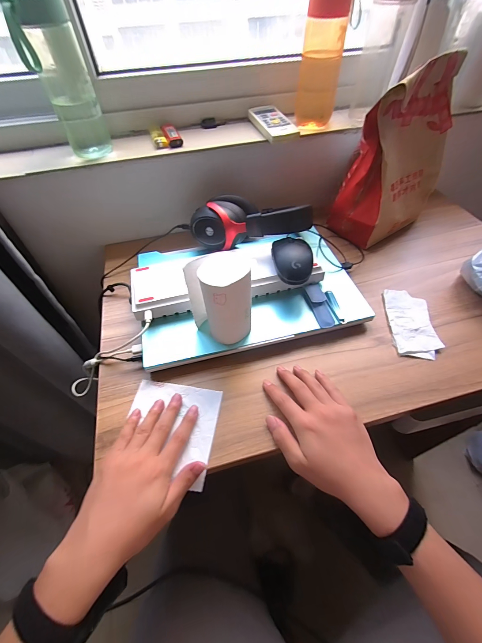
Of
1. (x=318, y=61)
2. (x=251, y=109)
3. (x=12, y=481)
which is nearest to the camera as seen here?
(x=318, y=61)

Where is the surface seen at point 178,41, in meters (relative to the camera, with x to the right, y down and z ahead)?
(-0.115, -0.515, 0.523)

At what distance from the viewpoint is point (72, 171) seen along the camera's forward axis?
0.50 meters

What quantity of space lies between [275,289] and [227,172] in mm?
253

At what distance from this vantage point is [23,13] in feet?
1.19

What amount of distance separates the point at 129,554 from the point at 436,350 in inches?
18.18

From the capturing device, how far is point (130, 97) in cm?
50.8

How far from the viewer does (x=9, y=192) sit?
490 mm

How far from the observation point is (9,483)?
2.788ft

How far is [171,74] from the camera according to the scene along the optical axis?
50.5 centimetres

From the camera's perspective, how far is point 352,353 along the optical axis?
430 mm

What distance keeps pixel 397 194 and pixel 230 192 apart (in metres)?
0.32

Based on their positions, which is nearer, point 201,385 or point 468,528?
point 201,385

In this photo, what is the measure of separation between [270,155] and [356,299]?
30.7 centimetres

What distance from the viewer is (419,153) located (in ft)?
1.74

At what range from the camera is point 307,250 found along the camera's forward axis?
440mm

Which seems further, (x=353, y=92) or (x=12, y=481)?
(x=12, y=481)

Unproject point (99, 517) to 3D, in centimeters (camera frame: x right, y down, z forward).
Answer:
(-13.6, 19.0, 27.5)

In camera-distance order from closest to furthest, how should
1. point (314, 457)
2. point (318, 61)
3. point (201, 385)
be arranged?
point (314, 457) < point (201, 385) < point (318, 61)

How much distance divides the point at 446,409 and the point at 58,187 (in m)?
0.88

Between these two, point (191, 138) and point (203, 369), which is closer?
point (203, 369)

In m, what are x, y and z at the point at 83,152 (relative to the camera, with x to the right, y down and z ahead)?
(-0.281, -0.301, 0.506)

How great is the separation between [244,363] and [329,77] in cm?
51.9
